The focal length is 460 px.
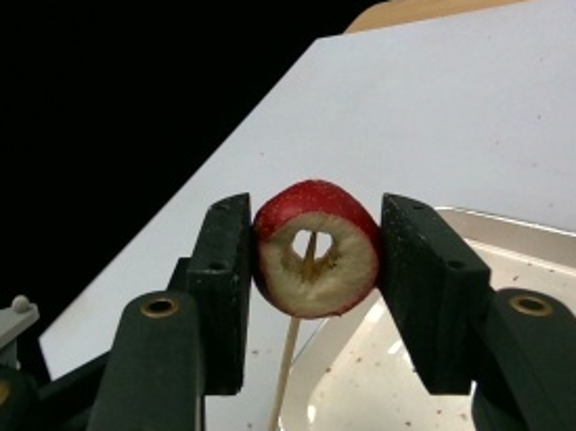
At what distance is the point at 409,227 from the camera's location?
8.6cm

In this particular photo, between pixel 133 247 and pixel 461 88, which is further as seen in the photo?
pixel 133 247

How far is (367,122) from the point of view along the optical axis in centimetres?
39.8

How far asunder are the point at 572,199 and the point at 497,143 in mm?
69

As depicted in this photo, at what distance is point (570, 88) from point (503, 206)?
0.314ft

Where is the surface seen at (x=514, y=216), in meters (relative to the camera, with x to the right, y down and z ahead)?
(0.122, 0.000, 0.248)

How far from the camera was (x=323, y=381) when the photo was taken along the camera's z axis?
24.8 cm

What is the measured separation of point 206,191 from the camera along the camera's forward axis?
0.500 meters

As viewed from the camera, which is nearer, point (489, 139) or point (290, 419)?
point (290, 419)

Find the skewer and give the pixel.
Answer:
[283, 369]

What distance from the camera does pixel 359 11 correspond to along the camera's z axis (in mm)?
1477

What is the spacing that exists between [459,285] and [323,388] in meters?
0.192

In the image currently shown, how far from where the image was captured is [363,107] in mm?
419

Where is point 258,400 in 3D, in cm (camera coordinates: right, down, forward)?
(-1.7, 10.9, 26.8)

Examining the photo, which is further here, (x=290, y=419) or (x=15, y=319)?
(x=290, y=419)

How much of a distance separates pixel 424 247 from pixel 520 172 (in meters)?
0.217

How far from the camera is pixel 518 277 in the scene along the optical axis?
220 mm

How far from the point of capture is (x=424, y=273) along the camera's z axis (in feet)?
0.260
